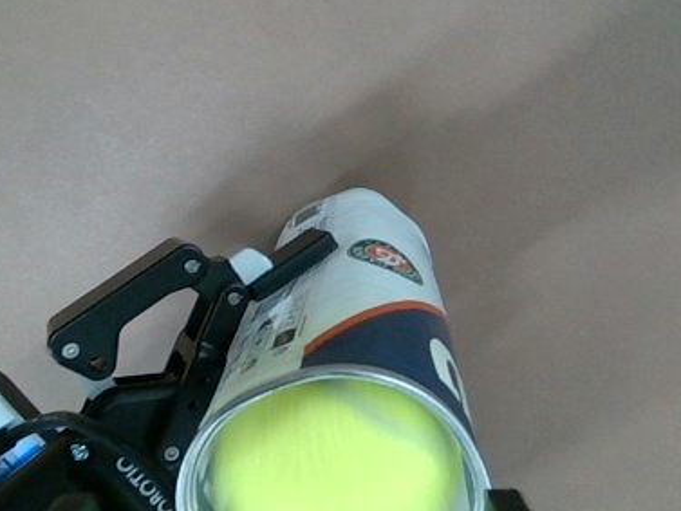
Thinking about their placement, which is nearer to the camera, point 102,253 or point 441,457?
point 441,457

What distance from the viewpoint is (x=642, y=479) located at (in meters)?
0.400

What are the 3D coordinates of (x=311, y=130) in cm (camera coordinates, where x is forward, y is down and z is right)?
(35.1, -6.3, -1.5)

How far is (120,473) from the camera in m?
0.219

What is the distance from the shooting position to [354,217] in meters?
0.287

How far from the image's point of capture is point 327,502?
19.1 cm

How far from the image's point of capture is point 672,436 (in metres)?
0.387

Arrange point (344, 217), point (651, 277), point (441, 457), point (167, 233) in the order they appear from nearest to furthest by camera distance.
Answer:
1. point (441, 457)
2. point (344, 217)
3. point (651, 277)
4. point (167, 233)

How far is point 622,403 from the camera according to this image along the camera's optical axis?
384 millimetres

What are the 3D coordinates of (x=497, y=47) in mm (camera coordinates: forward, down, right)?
(324, -97, 73)

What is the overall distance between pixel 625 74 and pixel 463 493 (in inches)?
8.80

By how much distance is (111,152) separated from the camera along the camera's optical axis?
1.219 ft

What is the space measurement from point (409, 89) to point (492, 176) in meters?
0.059

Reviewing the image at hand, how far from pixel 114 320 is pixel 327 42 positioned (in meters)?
0.179

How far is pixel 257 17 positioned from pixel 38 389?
0.270 meters

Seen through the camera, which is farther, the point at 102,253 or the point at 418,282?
the point at 102,253

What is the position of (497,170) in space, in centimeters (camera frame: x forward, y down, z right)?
(34.6, -4.2, 7.8)

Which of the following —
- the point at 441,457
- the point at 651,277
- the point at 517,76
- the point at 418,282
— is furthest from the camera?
the point at 651,277

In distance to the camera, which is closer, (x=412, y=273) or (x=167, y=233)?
(x=412, y=273)

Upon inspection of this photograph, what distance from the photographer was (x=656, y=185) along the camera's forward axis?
0.336 meters

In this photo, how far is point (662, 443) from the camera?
389 mm

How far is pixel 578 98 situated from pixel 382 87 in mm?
93

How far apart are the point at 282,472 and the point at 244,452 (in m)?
0.012
